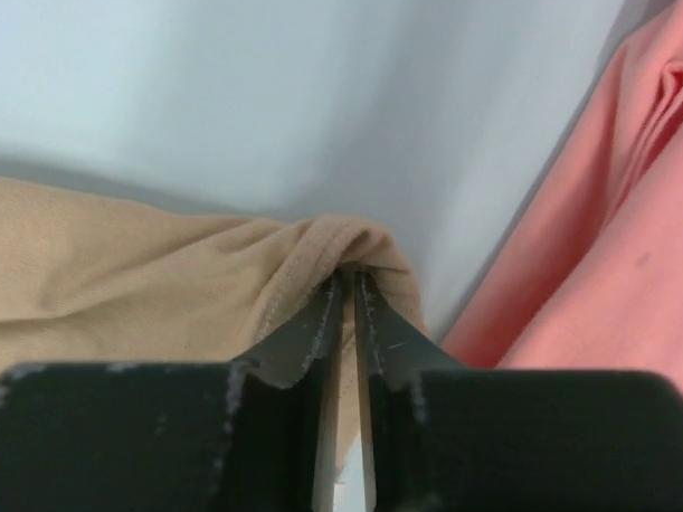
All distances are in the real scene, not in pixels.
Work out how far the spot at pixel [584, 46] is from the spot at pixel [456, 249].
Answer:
70 mm
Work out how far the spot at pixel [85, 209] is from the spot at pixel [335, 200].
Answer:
67 mm
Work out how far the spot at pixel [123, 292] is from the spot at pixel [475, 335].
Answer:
113 mm
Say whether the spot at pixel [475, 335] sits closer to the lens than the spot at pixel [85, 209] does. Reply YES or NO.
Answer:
NO
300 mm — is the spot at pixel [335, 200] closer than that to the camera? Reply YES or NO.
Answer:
YES
